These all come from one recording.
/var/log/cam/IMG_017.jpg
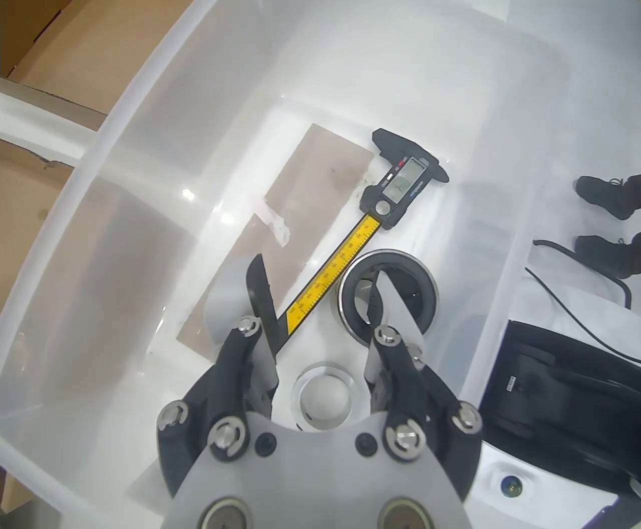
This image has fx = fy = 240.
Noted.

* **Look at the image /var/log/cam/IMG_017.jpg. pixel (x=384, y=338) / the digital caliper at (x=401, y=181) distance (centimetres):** 14.4
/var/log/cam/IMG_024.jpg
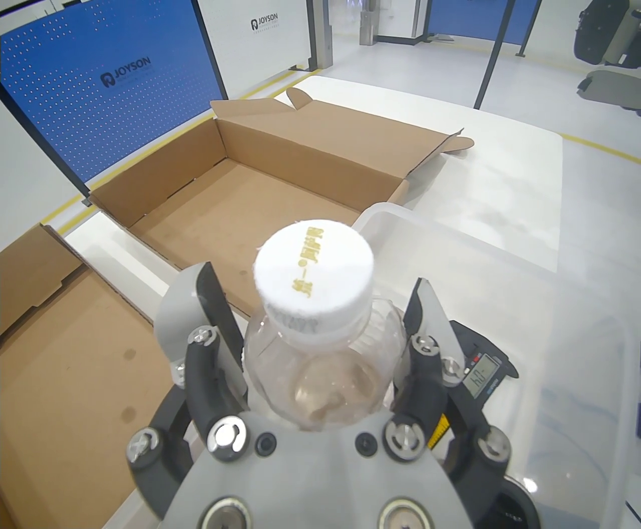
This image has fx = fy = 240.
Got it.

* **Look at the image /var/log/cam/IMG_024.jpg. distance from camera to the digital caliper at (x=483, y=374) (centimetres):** 19.8
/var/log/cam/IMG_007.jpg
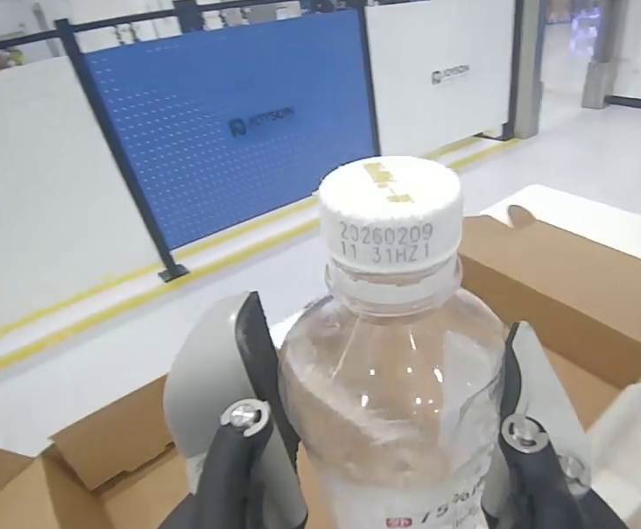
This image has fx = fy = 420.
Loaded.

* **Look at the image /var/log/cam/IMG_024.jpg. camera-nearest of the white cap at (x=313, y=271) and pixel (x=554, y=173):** white cap at (x=313, y=271)
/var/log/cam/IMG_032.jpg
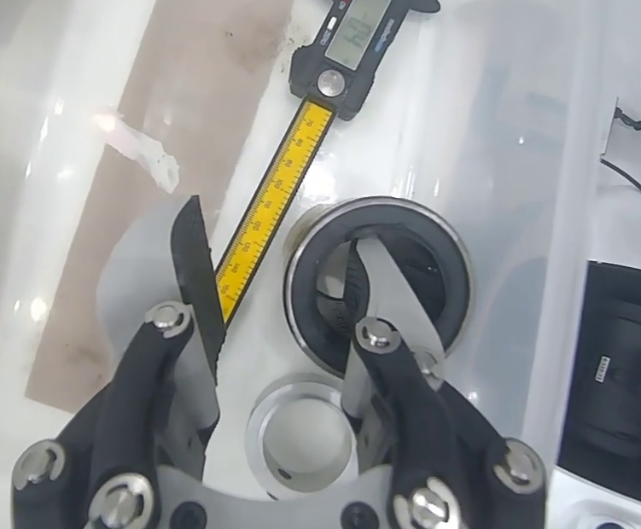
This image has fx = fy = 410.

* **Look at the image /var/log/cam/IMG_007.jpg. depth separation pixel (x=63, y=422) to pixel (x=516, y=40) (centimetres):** 159.1
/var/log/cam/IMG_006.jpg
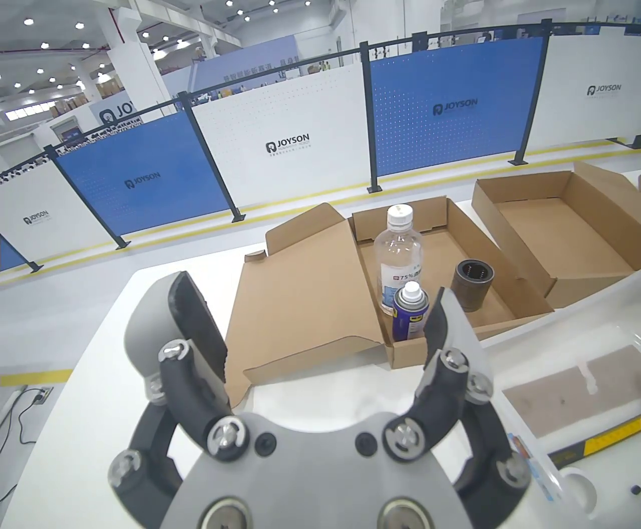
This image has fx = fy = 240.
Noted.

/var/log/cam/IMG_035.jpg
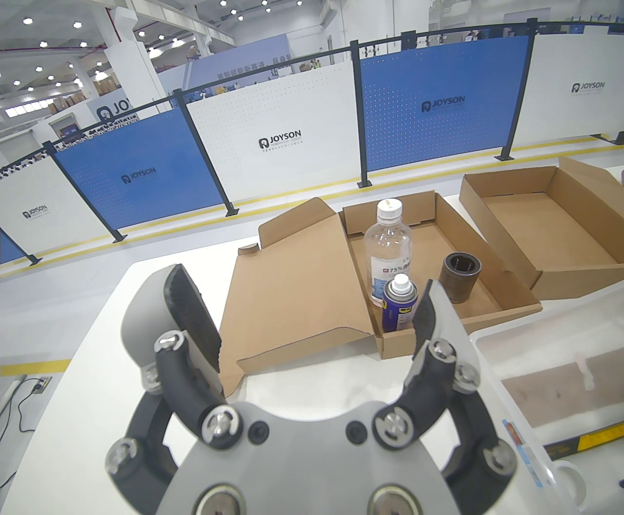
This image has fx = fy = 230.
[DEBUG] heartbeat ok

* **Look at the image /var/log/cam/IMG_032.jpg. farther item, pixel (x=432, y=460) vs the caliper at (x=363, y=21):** caliper at (x=363, y=21)
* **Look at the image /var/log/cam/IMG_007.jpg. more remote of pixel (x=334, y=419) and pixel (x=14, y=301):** pixel (x=14, y=301)
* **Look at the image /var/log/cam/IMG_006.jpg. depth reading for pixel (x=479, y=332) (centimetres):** 28.3
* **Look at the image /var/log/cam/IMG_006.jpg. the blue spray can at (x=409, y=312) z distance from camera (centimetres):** 29.8
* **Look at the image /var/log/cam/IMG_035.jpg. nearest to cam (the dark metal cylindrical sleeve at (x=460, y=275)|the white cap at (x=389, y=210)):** white cap
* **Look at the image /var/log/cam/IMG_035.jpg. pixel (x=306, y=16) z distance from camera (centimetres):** 200.9
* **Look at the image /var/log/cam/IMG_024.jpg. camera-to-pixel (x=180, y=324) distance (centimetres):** 9.4
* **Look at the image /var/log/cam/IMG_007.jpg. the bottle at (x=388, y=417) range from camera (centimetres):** 9.5
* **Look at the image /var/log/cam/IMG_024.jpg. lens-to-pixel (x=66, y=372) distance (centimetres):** 22.5
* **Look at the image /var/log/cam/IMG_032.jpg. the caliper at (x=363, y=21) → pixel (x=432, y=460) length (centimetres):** 16.4
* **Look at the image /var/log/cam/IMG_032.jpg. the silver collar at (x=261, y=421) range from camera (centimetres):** 16.5
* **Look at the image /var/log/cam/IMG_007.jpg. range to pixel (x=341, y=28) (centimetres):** 248.1
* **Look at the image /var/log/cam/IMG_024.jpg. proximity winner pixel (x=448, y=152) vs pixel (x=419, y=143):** pixel (x=419, y=143)
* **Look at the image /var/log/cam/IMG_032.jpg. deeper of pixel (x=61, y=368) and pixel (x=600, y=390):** pixel (x=600, y=390)
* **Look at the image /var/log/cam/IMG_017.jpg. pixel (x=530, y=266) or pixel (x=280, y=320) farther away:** pixel (x=530, y=266)
